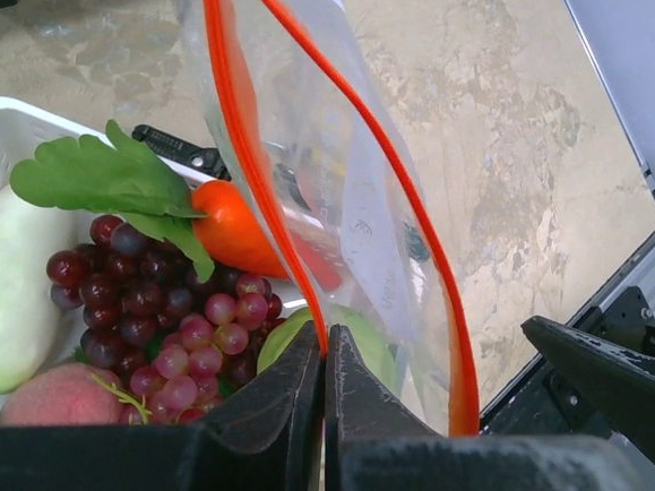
Operator: From the camera, how far is the spot at pixel (166,250)? Reply in plain English.
Robot: Its depth is about 295 mm.
Operator: The spot at pixel (15,137) and the spot at pixel (41,59): how much farther off is the second one? Reply in plain English.
Robot: About 66 mm.
Operator: what is distance of the spot at pixel (360,20) to the camera
Reply in plain English.
Robot: About 474 mm from the camera.
Operator: Camera distance of the spot at pixel (181,256)? Reply in plain English.
Robot: Around 299 mm.
Operator: Taking depth into account, what's the distance between the spot at pixel (593,85) and the spot at pixel (15,137)? Reply in plain English.
Robot: Approximately 639 mm.
Operator: Which is further into the scene, the spot at pixel (593,85) or the spot at pixel (42,326)? Reply in plain English.
Robot: The more distant is the spot at pixel (593,85).
